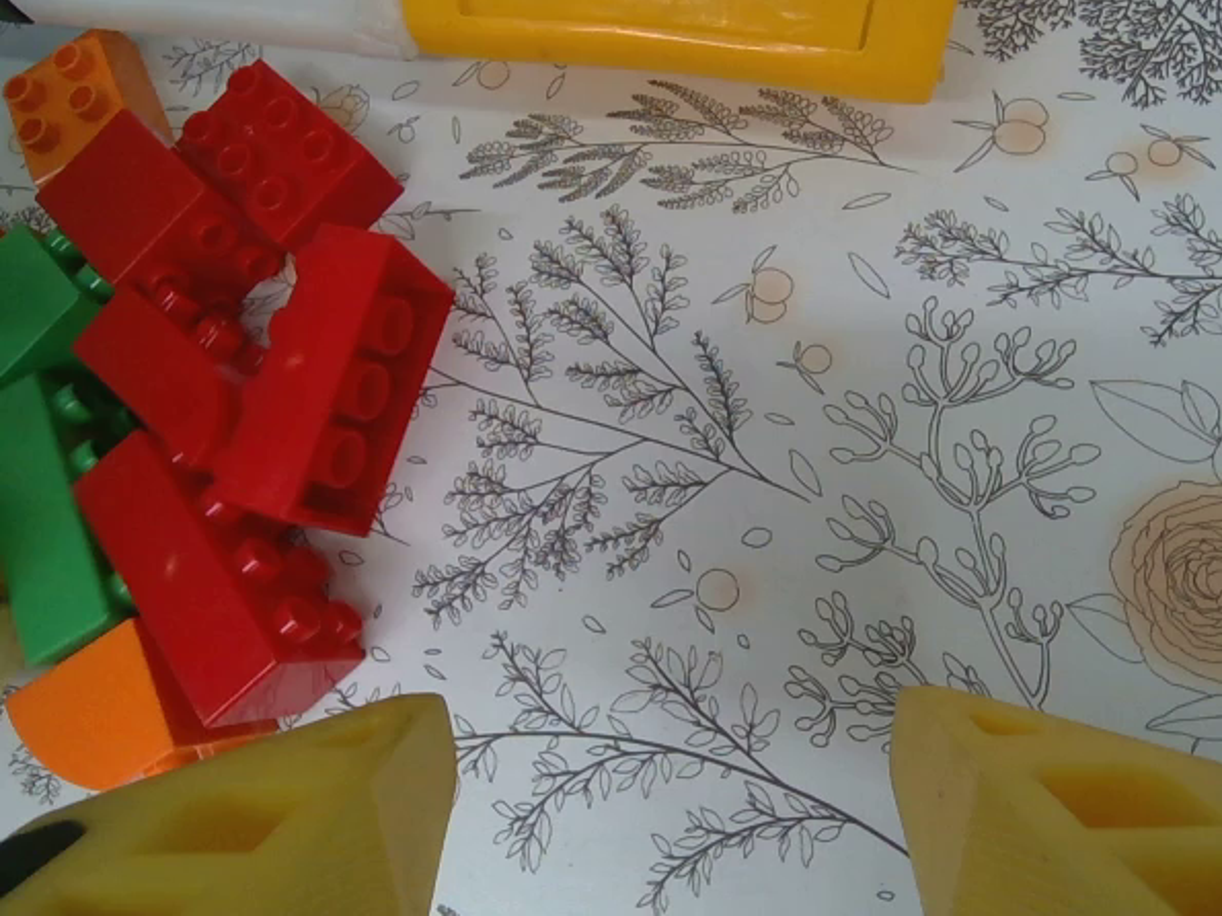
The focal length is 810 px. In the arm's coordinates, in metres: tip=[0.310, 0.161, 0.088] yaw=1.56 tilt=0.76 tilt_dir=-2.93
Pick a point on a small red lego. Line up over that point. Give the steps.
Small red lego: at (239, 617)
Where the gripper would land: (744, 702)
Error right in the image ≈ -0.094 m
Error up in the image ≈ 0.017 m
Image right, in the arm's axes = (cos(yaw), sin(yaw)) = (cos(1.56), sin(1.56)) = (0.011, 1.000)
Image up, in the arm's axes = (-sin(yaw), cos(yaw)) = (-1.000, 0.011)
Move = error right × image right + error up × image up = -0.094 × (0.011, 1.000) + 0.017 × (-1.000, 0.011) = (-0.018, -0.094) m
Goal = tip + move = (0.310, 0.161) + (-0.018, -0.094) = (0.292, 0.067) m
Length of the move = √((-0.018)² + (-0.094)²) = 0.096 m
Lined up to begin with (within 0.02 m)? 0.096 ≥ 0.02, so no
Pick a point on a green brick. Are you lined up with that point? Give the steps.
Green brick: at (62, 422)
Where the gripper would land: (744, 702)
Error right in the image ≈ -0.148 m
Error up in the image ≈ 0.061 m
Image right, in the arm's axes = (cos(yaw), sin(yaw)) = (cos(1.56), sin(1.56)) = (0.011, 1.000)
Image up, in the arm's axes = (-sin(yaw), cos(yaw)) = (-1.000, 0.011)
Move = error right × image right + error up × image up = -0.148 × (0.011, 1.000) + 0.061 × (-1.000, 0.011) = (-0.063, -0.147) m
Goal = tip + move = (0.310, 0.161) + (-0.063, -0.147) = (0.247, 0.014) m
Length of the move = √((-0.063)² + (-0.147)²) = 0.160 m
Lined up (within 0.02 m)? 0.160 ≥ 0.02, so no
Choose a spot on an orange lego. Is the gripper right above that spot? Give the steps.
Orange lego: at (66, 95)
Where the gripper would land: (744, 702)
Error right in the image ≈ -0.176 m
Error up in the image ≈ 0.159 m
Image right, in the arm's axes = (cos(yaw), sin(yaw)) = (cos(1.56), sin(1.56)) = (0.011, 1.000)
Image up, in the arm's axes = (-sin(yaw), cos(yaw)) = (-1.000, 0.011)
Move = error right × image right + error up × image up = -0.176 × (0.011, 1.000) + 0.159 × (-1.000, 0.011) = (-0.161, -0.174) m
Goal = tip + move = (0.310, 0.161) + (-0.161, -0.174) = (0.149, -0.013) m
Length of the move = √((-0.161)² + (-0.174)²) = 0.237 m
Lined up (within 0.02 m)? 0.237 ≥ 0.02, so no
